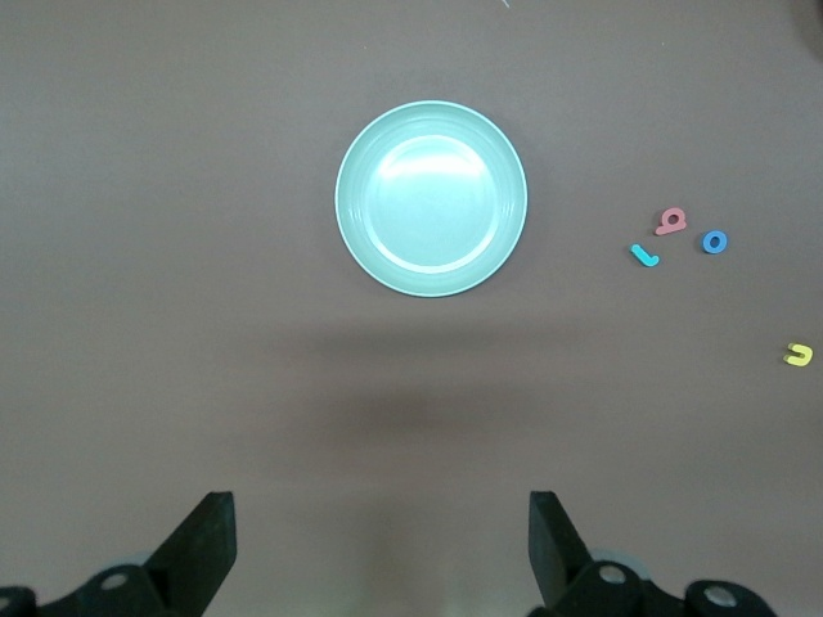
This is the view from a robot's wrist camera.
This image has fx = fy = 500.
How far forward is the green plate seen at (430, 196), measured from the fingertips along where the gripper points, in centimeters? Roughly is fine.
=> Around 38 cm to go.
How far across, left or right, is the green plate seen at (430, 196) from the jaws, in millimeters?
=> For the green plate seen at (430, 196): 25 mm to the right.
